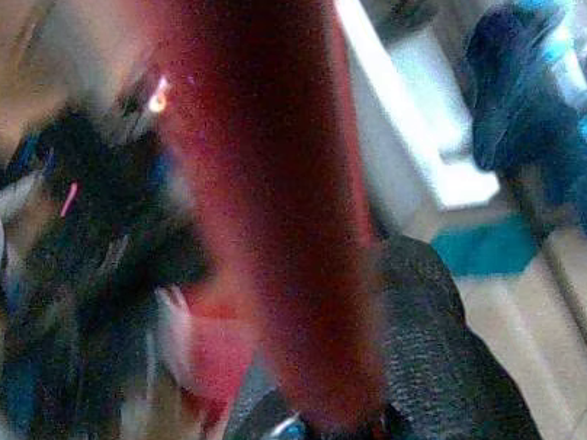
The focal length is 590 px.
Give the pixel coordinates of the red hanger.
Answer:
(254, 151)

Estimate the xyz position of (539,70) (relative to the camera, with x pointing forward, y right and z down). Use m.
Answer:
(0.649, 0.278, -0.169)

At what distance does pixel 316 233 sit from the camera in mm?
64

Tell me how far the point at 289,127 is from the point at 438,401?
3.2cm

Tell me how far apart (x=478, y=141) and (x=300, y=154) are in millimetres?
722

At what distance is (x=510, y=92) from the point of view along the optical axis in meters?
0.678

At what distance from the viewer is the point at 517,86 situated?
2.181ft

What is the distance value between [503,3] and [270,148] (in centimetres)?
76.0

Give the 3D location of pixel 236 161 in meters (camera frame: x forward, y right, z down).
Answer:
(0.060, -0.006, -0.006)

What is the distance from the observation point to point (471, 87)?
2.453 ft

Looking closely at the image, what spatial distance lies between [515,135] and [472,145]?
0.069 metres

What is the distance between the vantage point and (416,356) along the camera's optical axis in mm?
66

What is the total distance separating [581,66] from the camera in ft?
2.103

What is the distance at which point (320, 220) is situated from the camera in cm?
6.4

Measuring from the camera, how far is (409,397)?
0.063 metres
